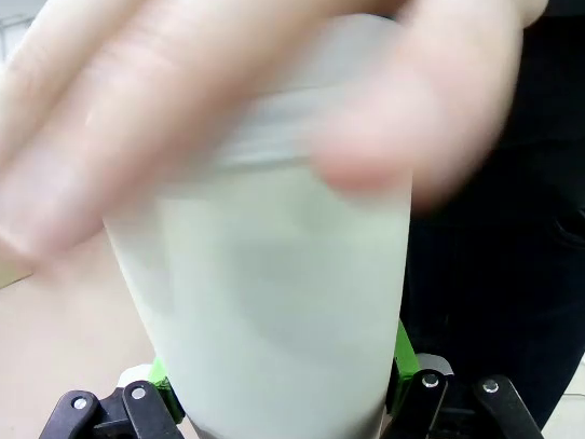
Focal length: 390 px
<question>From the camera, how far is pixel (x=236, y=213), in cm? Format: JSON</question>
<answer>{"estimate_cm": 6.8}</answer>
<question>For this image, determine the depth of pixel (x=168, y=348). Give it in cm. Format: JSON</question>
<answer>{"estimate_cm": 8.7}</answer>
<question>Is pixel (x=81, y=339) more in the foreground than pixel (x=261, y=138)? Format: JSON</question>
<answer>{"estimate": false}</answer>
<question>Does pixel (x=573, y=399) lie beyond 200 centimetres of the camera? Format: JSON</question>
<answer>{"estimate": false}</answer>
